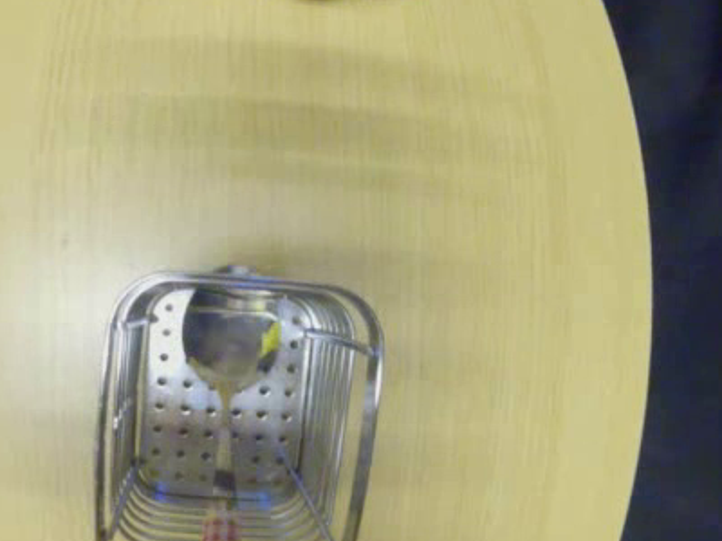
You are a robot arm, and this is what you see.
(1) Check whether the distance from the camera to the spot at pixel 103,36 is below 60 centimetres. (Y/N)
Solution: Y
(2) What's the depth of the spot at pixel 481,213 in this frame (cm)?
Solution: Its depth is about 29.1 centimetres.
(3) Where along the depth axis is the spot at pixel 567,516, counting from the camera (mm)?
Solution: Approximately 287 millimetres.
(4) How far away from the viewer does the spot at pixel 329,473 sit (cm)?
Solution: Estimated at 23.5 centimetres.
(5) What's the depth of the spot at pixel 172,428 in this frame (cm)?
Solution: 22.4 centimetres from the camera.
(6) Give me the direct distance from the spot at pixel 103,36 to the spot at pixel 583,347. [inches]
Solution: It comes to 12.1 inches.
